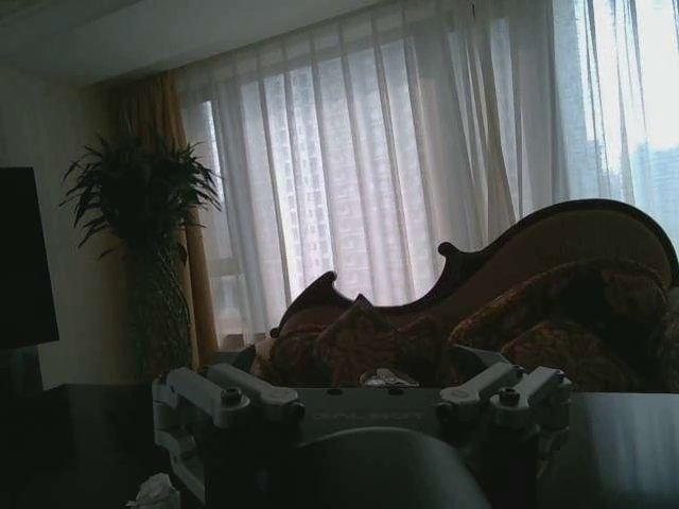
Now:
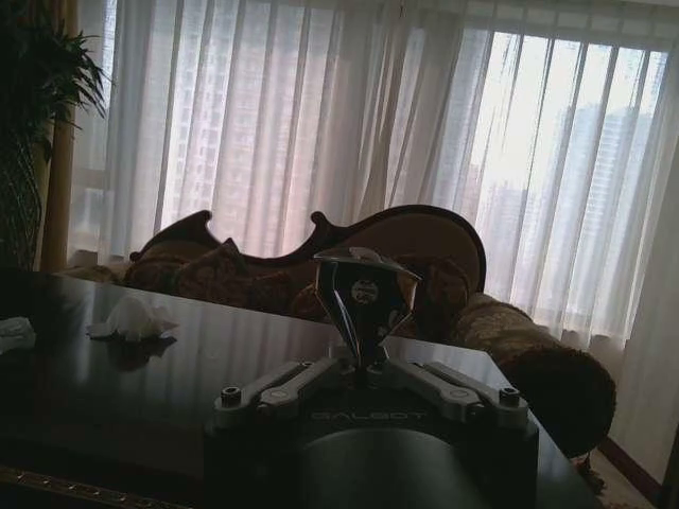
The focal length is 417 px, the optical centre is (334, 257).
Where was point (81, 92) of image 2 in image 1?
[198, 195]
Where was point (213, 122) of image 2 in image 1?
[315, 184]
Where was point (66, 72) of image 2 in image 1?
[183, 181]
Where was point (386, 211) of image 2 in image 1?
[522, 221]
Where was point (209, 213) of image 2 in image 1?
[333, 273]
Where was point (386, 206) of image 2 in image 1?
[517, 216]
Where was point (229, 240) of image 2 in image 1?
[360, 296]
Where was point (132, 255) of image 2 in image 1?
[271, 331]
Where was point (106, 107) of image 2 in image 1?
[221, 201]
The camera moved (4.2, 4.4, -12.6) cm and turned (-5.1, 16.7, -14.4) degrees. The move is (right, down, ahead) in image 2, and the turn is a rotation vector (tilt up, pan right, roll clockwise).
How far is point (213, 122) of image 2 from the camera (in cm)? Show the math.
In image 1: (315, 184)
Lens distortion: small
Without the rotation = (315, 184) rotated by (5.1, -16.7, 14.4) degrees = (213, 122)
Disparity in x = 213 - 213 = 0 px, too small to triangulate
Depth: about 252.8 cm
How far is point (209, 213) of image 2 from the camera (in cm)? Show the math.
In image 1: (333, 273)
Lens distortion: small
Without the rotation = (333, 273) rotated by (5.1, -16.7, 14.4) degrees = (210, 219)
Disparity in y = 219 - 213 = 6 px, too small to triangulate
Depth: about 201.5 cm
